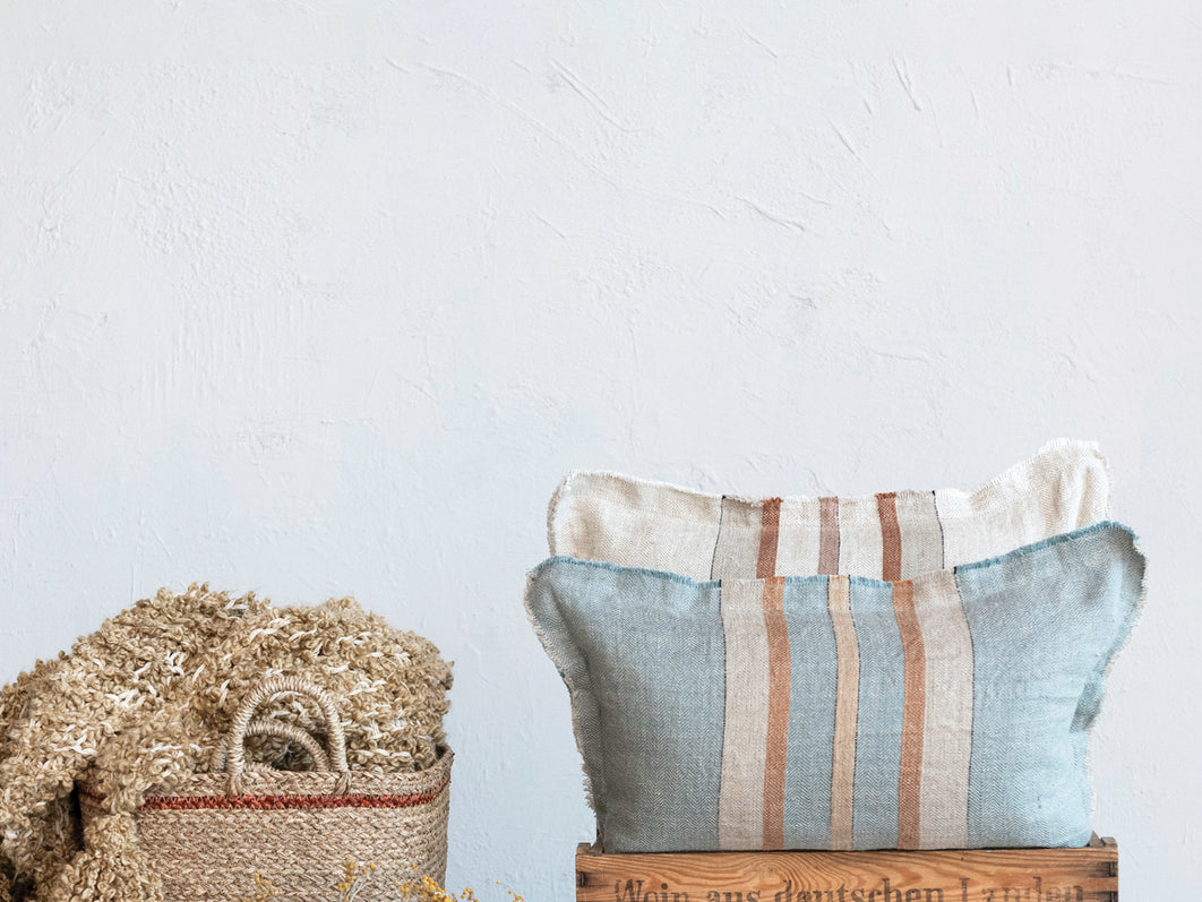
In three-dimensional space, how far apart are the shaggy cream throw blanket @ <118, 755> and the striped linen pillow @ <840, 698>?

60 cm

